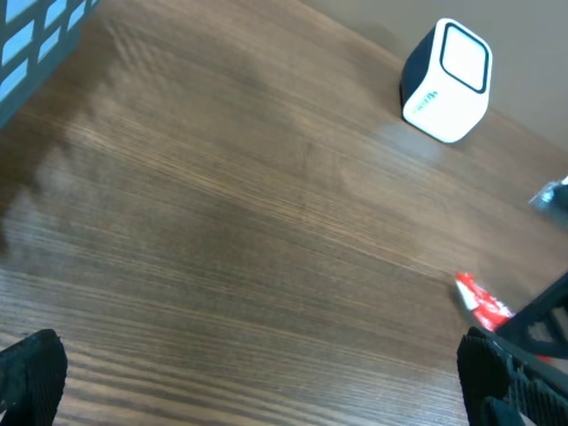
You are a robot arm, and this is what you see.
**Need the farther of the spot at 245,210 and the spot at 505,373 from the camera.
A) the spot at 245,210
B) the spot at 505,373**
A

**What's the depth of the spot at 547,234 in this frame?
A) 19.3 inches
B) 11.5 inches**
A

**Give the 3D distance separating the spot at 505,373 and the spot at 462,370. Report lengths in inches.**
0.7 inches

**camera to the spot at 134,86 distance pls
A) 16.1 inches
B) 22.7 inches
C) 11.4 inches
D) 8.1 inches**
C

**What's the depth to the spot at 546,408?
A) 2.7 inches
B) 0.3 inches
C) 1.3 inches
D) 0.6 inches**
A

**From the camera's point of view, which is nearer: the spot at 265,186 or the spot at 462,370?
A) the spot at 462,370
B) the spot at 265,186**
A

